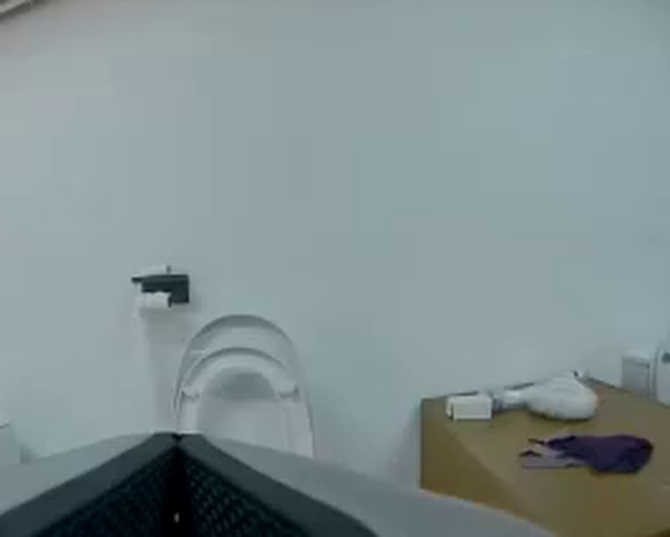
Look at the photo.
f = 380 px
* **the seat at pixel (243, 374) depth:** 1.00 m
* **point (154, 331) distance from point (437, 386):** 0.93 m
* **range to point (154, 331):** 1.17 m
* **camera depth of point (517, 180):** 1.30 m
* **point (119, 276) depth from viewpoint:** 1.16 m
